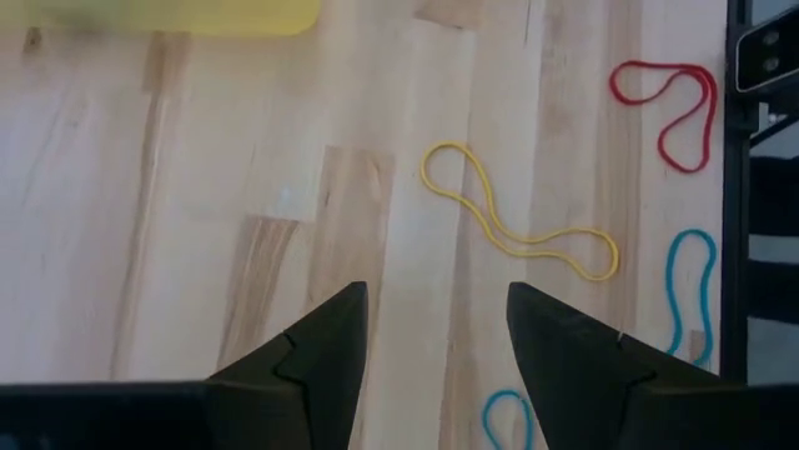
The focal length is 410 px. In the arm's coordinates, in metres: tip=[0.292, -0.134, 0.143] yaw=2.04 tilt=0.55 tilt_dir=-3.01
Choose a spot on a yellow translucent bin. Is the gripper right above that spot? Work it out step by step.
Yellow translucent bin: pixel (234, 18)
Spot straight below the gripper: (376, 298)
Error right in the picture ≈ -0.089 m
Error up in the picture ≈ 0.170 m
Picture right, in the arm's axes = (cos(yaw), sin(yaw)) = (cos(2.04), sin(2.04)) = (-0.452, 0.892)
Picture up, in the arm's axes = (-sin(yaw), cos(yaw)) = (-0.892, -0.452)
Move = error right · picture right + error up · picture up = -0.089 · (-0.452, 0.892) + 0.170 · (-0.892, -0.452) = (-0.111, -0.156) m
Goal = tip + move = (0.292, -0.134) + (-0.111, -0.156) = (0.181, -0.290) m
Distance to move = √((-0.111)² + (-0.156)²) = 0.191 m
Lined up (within 0.02 m)? 0.191 ≥ 0.02, so no
